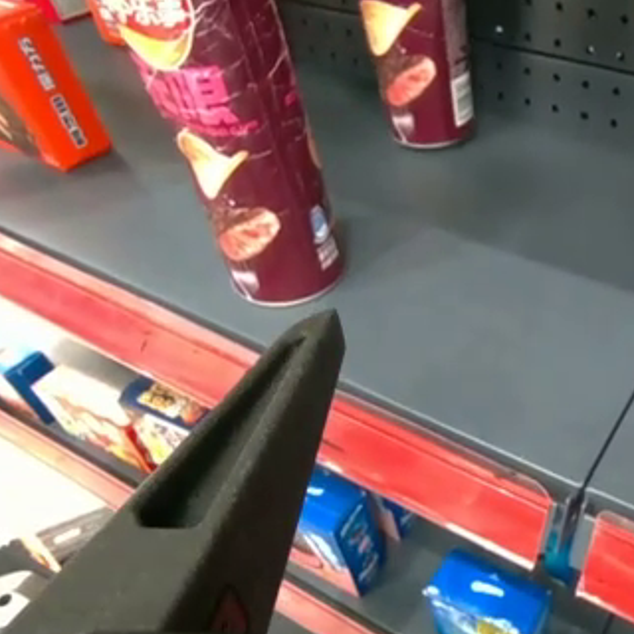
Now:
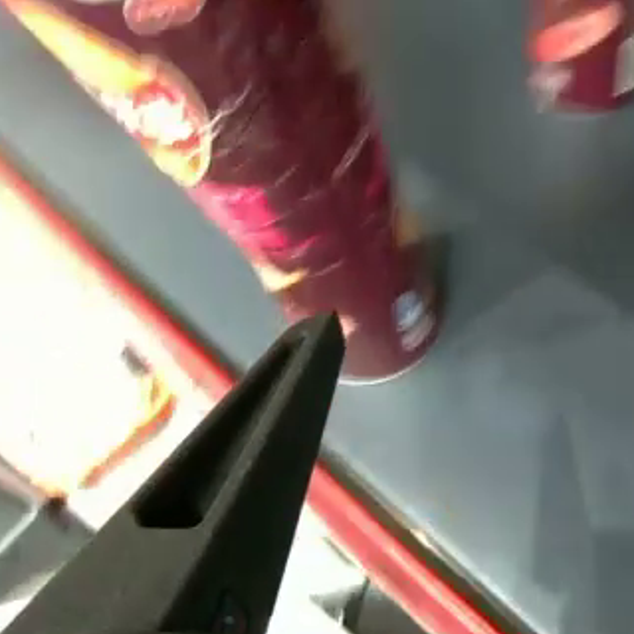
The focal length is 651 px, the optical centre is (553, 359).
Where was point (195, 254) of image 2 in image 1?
[142, 260]
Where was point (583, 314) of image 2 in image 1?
[454, 250]
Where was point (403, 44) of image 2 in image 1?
hidden
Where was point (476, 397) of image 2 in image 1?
[379, 308]
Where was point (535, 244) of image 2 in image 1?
[412, 219]
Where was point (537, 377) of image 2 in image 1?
[425, 289]
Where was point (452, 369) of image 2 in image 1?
[358, 295]
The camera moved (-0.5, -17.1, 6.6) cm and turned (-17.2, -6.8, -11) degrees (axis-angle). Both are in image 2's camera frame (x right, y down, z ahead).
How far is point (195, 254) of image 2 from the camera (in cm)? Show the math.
Match in image 1: (142, 260)
Lens distortion: small
Corrected for the turn = (142, 260) rotated by (17.2, 6.8, 11) degrees = (250, -18)
Disparity in y = -18 - 254 = -272 px
Pixels from centre = -18 - 359 = -377 px
Depth = (focal length · move down - pixels from centre · move ahead) / disparity = (651 · (-17.1) - (-377) · 6.6) / (-272) = (-11132.1 - (-2488.2)) / (-272) = -8643.9 / (-272) = 31.8 cm
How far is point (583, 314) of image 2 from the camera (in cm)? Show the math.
Match in image 1: (454, 250)
Lens distortion: small
Corrected for the turn = (454, 250) rotated by (17.2, 6.8, 11) degrees = (571, 23)
Disparity in y = 23 - 314 = -291 px
Pixels from centre = 23 - 359 = -336 px
Depth = (focal length · move down - pixels from centre · move ahead) / disparity = (651 · (-17.1) - (-336) · 6.6) / (-291) = (-11132.1 - (-2217.6)) / (-291) = -8914.5 / (-291) = 30.6 cm
